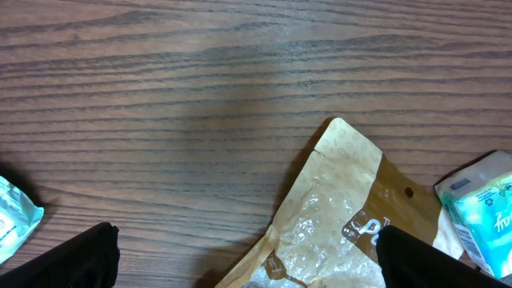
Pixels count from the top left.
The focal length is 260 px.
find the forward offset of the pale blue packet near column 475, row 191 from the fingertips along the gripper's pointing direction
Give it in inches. about 2.6 in
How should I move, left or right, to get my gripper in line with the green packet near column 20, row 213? left
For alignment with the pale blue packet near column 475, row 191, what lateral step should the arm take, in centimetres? 14.1 cm to the right
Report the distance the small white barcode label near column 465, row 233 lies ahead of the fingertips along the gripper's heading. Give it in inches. about 2.6 in
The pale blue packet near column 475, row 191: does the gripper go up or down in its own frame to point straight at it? down
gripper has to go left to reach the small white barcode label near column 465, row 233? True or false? false
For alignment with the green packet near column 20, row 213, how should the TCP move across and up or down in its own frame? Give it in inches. 6.3 in to the left, then 1.8 in down
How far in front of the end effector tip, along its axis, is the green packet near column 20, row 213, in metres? about 0.067 m
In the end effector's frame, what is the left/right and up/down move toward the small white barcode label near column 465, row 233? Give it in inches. 5.8 in to the right, then 2.4 in down
